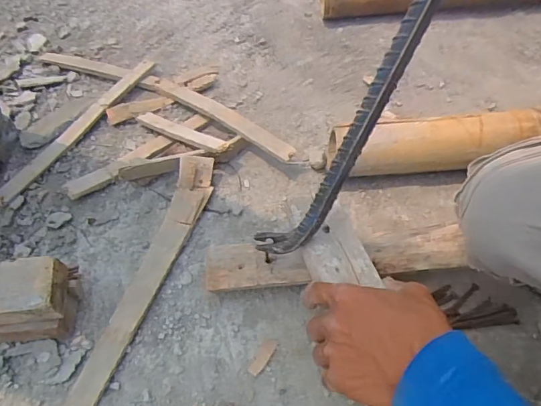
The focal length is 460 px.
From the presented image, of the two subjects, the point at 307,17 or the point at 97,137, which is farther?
the point at 307,17

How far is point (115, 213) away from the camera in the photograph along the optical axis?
0.59 m

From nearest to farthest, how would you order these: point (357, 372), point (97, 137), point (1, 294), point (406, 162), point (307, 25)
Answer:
point (357, 372), point (1, 294), point (406, 162), point (97, 137), point (307, 25)

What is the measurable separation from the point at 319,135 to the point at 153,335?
342mm

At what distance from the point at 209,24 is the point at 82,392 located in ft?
2.03

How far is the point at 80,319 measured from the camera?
1.690 feet

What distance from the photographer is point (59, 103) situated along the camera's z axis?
706mm

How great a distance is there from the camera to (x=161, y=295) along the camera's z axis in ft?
1.72

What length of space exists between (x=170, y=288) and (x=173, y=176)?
16.2cm

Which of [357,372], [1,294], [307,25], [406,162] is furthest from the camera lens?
[307,25]

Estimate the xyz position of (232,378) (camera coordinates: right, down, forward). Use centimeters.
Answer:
(-4.0, 18.1, 47.1)

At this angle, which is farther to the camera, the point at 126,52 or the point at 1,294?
the point at 126,52

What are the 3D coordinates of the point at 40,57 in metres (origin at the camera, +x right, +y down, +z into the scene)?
(-0.386, -0.243, 0.767)

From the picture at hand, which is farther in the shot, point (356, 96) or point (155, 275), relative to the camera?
point (356, 96)

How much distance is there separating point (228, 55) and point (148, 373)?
512 mm

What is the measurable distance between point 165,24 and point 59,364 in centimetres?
59.8

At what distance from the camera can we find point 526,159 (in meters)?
0.36

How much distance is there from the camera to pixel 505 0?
73.8 centimetres

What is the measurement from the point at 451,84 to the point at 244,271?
42.5 cm

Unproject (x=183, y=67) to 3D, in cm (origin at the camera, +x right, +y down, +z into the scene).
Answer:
(-14.2, -22.1, 74.3)

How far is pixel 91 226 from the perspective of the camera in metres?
0.58

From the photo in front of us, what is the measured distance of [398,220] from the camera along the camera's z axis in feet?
1.83

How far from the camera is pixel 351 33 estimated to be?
75.5 centimetres
